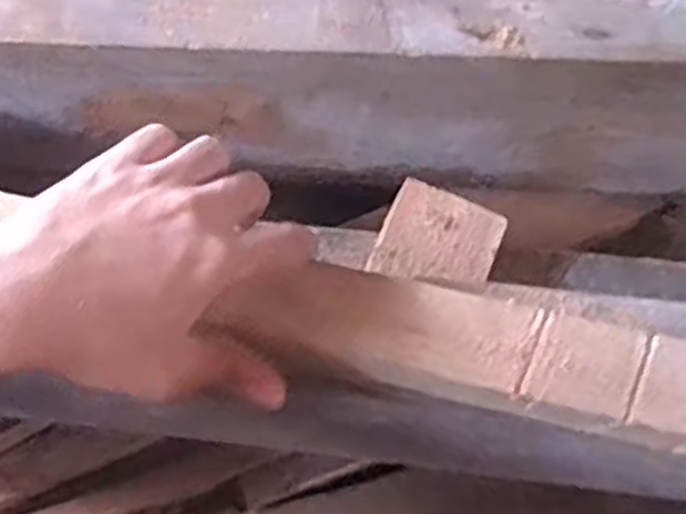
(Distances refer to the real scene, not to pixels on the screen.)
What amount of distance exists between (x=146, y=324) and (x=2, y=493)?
447mm

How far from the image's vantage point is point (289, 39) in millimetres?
440

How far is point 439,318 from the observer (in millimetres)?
360

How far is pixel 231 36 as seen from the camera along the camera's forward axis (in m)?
0.435

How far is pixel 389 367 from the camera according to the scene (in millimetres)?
357

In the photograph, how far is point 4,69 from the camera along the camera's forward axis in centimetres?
42.6

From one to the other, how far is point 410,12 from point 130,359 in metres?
0.256

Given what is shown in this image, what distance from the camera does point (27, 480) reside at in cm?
65.8

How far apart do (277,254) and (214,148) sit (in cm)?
5.0

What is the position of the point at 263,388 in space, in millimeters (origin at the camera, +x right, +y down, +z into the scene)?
(-34, 53, 346)

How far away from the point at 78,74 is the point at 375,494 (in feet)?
1.464

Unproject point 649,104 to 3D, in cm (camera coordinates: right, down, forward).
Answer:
(15.6, -8.4, 50.8)

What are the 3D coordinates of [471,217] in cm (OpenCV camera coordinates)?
(6.5, -2.3, 50.0)

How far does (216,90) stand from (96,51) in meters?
0.075

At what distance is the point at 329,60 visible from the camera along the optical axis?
1.475 feet

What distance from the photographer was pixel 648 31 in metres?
0.478

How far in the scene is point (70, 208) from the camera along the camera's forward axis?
29.2 centimetres
